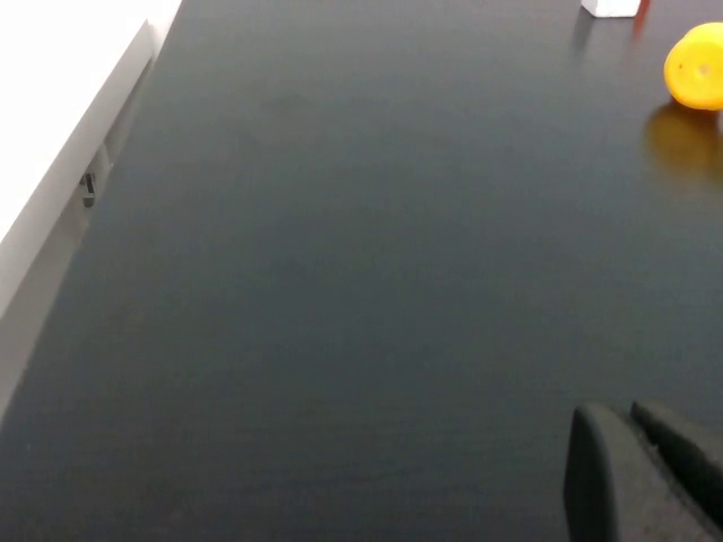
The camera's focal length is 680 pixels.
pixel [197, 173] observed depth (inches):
13.0
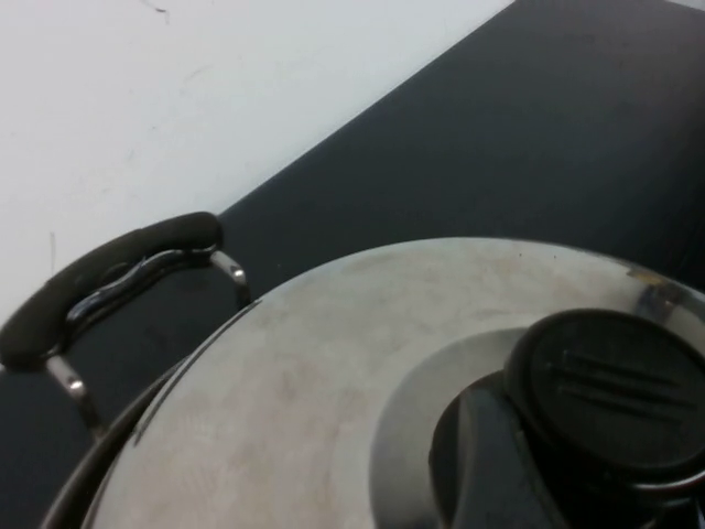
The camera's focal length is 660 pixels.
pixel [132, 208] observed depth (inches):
14.8
